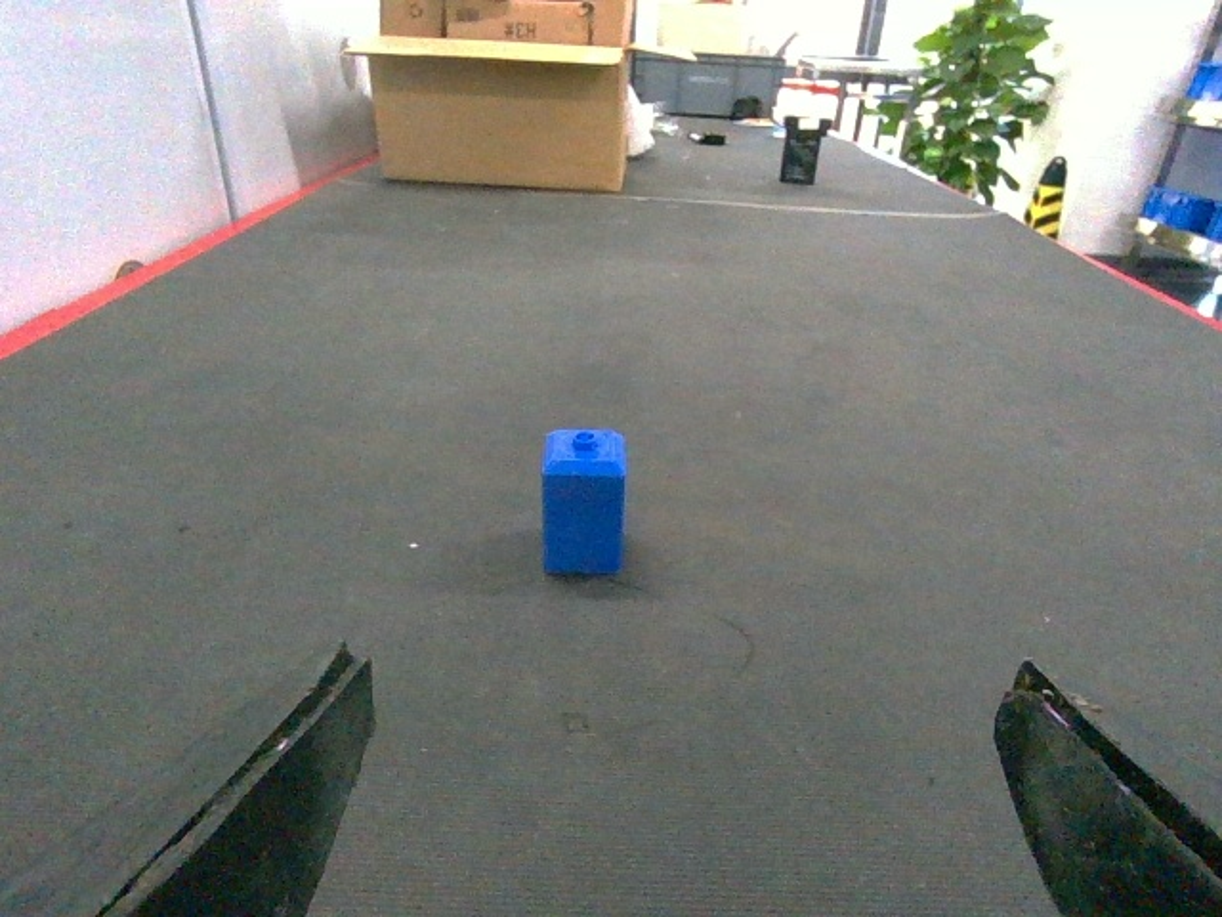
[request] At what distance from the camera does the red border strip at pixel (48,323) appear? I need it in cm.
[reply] About 77.2 centimetres from the camera.
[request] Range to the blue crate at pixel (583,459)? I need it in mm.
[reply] Approximately 423 millimetres.
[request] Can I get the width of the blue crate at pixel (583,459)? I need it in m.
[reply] Probably around 0.045 metres.
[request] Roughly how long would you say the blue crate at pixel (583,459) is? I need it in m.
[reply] Looks like 0.083 metres.
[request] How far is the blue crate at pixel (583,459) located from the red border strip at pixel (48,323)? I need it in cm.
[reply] About 67.5 centimetres.
